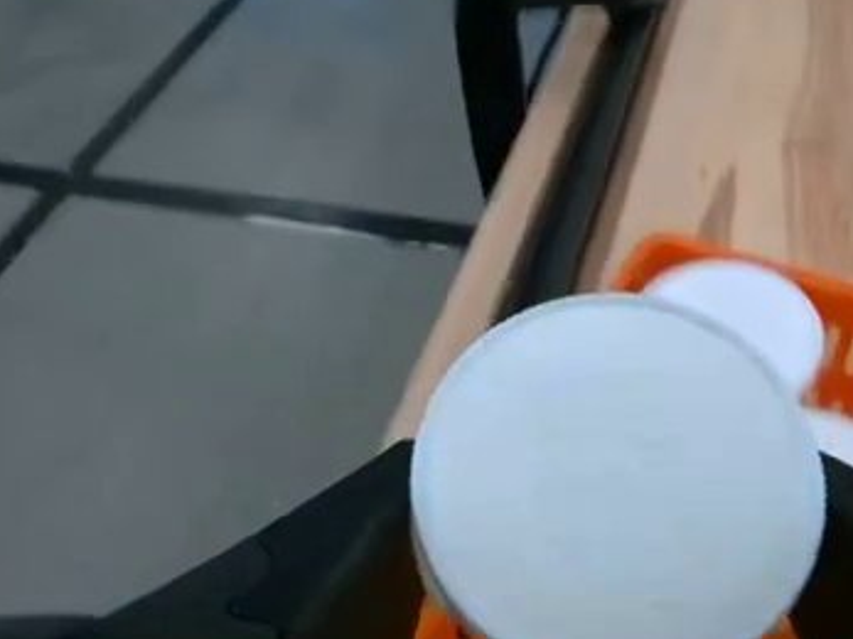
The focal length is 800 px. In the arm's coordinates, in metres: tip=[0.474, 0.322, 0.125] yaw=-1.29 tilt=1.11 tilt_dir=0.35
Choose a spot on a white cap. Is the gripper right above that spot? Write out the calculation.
White cap: pixel (618, 490)
Going straight down, the gripper lands at: (605, 476)
Error right in the picture ≈ 0.002 m
Error up in the picture ≈ -0.016 m
Picture right, in the arm's axes = (cos(yaw), sin(yaw)) = (cos(-1.29), sin(-1.29)) = (0.277, -0.961)
Picture up, in the arm's axes = (-sin(yaw), cos(yaw)) = (0.961, 0.277)
Move = error right * picture right + error up * picture up = 0.002 * (0.277, -0.961) + (-0.016) * (0.961, 0.277) = (-0.015, -0.006) m
Goal = tip + move = (0.474, 0.322) + (-0.015, -0.006) = (0.459, 0.316) m
Distance to move = sqrt((-0.015)^2 + (-0.006)^2) = 0.016 m
Lined up (within 0.02 m)? 0.016 < 0.02, so yes
